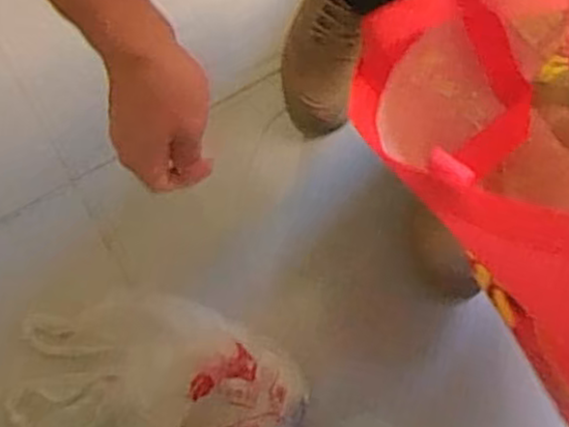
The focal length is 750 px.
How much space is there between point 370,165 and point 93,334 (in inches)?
13.34

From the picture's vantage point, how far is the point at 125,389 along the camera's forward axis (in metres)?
0.73

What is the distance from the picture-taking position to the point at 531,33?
0.49 m

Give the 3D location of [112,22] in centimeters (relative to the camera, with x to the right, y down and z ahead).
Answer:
(-9.6, -10.7, 42.3)

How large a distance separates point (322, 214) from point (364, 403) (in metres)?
0.20

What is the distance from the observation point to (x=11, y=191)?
859 mm

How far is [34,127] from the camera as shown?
88.5 centimetres

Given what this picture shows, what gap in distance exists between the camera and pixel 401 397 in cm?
77.8

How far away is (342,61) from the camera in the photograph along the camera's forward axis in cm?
82.7

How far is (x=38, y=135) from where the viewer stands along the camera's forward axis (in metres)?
0.88

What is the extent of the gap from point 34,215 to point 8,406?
7.92 inches

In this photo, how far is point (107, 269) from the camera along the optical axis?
32.32 inches

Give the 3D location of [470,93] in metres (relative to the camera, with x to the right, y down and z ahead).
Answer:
(0.125, -0.081, 0.494)

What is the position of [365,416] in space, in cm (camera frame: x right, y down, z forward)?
(8.3, 20.3, 77.0)

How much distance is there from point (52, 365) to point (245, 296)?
204 mm

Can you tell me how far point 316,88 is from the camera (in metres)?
0.83

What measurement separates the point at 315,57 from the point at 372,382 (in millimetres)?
353

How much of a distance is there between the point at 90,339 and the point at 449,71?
482 mm
